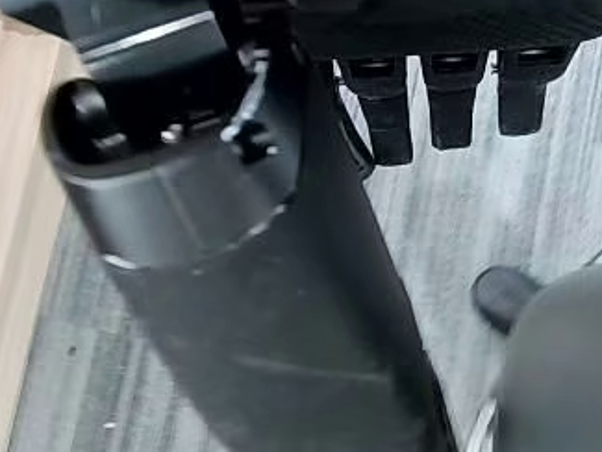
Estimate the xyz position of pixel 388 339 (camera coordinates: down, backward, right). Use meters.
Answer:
(0.016, -0.078, 0.012)

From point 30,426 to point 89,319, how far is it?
14.3 centimetres

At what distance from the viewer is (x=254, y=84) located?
0.203ft

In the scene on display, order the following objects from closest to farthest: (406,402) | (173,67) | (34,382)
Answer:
(173,67)
(406,402)
(34,382)

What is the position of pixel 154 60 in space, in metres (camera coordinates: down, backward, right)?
(-0.018, -0.062, -0.015)

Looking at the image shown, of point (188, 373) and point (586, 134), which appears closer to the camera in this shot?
point (188, 373)

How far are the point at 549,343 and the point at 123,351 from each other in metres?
0.649

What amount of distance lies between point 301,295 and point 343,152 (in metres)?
0.019

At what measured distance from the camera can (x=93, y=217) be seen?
0.065 metres

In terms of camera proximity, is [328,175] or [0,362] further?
[0,362]

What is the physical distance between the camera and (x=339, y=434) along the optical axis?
8.5cm

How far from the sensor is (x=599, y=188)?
1.776 ft

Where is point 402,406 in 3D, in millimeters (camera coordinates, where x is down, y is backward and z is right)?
(27, -84, 15)

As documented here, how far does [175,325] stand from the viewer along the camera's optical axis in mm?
72

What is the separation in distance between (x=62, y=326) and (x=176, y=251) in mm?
717

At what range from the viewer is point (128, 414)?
2.249 ft

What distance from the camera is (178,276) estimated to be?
0.216ft

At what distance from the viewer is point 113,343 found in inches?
27.48

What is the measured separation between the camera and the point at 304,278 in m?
0.067

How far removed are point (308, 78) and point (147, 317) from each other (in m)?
0.035

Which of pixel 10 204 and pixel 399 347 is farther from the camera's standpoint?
pixel 10 204

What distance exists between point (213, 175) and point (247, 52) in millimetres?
14

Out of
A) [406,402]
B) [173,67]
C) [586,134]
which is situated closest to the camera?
[173,67]
